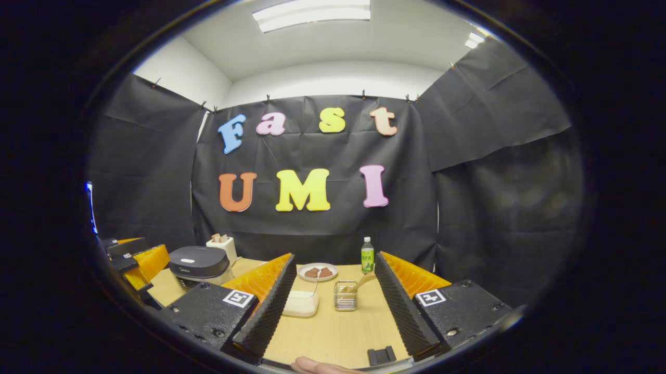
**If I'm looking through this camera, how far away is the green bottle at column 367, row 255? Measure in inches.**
28.5 in

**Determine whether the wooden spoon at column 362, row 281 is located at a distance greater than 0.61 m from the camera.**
no

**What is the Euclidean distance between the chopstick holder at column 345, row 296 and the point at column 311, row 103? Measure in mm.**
1416 mm

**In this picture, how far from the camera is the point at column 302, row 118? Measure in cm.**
112.9 cm

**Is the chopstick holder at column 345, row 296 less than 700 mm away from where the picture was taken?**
yes

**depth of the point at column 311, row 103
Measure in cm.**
116.9 cm

